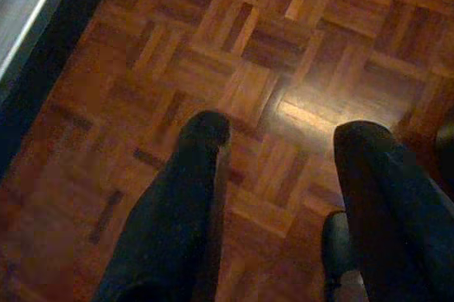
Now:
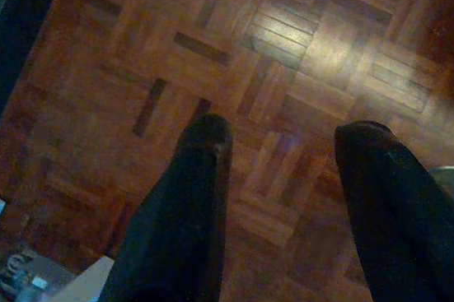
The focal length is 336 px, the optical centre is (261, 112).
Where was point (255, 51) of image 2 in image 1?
hidden
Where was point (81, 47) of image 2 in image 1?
[53, 158]
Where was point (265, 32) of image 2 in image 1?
hidden
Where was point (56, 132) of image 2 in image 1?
[21, 237]
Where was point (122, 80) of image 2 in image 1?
[84, 190]
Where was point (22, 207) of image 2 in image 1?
out of view
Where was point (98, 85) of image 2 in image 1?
[63, 194]
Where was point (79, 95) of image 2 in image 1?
[46, 202]
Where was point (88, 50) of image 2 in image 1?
[58, 162]
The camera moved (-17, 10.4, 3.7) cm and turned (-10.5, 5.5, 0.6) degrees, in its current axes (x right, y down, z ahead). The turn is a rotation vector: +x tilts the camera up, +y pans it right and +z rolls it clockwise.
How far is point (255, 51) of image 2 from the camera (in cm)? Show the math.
Same point in image 1: hidden, so can't triangulate
Estimated depth: about 62.4 cm
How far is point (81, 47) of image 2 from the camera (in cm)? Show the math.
Same point in image 1: (53, 158)
Lens distortion: small
With the camera's turn undone = (53, 158) rotated by (10.5, -5.5, -0.6) degrees = (8, 100)
Shift in x = 8 - 81 = -73 px
Pixels from centre = 8 - 261 = -253 px
Depth = (focal length * move right - pixels from centre * move ahead) / shift = (336 * (-17) - (-253) * 3.7) / (-73) = (-5712 - (-936.1)) / (-73) = -4775.9 / (-73) = 65.4 cm
